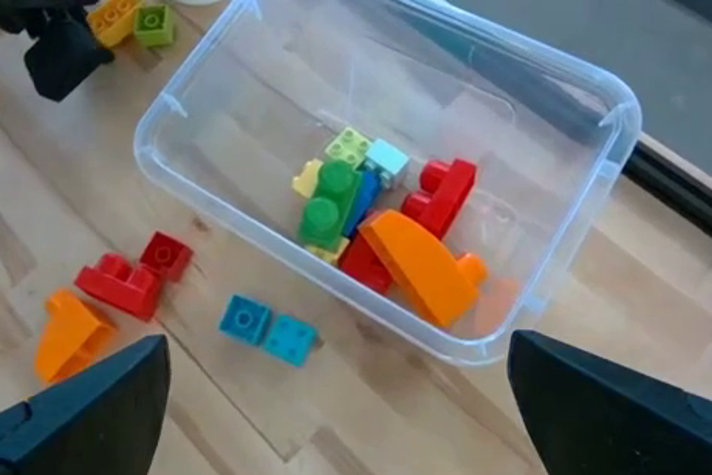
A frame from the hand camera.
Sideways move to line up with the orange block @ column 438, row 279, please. Right 8.7 centimetres
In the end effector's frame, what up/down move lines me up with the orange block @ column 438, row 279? Down 7.3 centimetres
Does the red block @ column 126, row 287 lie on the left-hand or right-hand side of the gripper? Left
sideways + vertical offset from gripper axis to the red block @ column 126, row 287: Left 15.6 centimetres and down 9.5 centimetres
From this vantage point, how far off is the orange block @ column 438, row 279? Roughly 36.6 centimetres
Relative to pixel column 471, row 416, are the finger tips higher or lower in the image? Higher
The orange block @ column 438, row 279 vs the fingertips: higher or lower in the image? Higher
